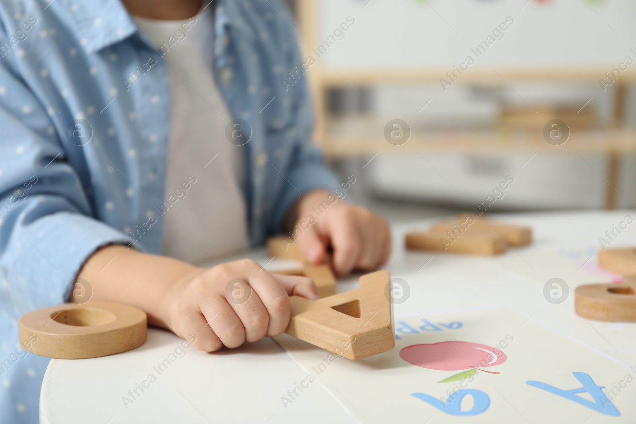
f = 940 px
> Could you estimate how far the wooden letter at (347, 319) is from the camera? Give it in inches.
19.7 in
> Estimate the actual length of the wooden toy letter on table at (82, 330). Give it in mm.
70 mm
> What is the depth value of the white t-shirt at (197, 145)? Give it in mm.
784 mm
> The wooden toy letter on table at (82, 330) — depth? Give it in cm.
51.0 cm
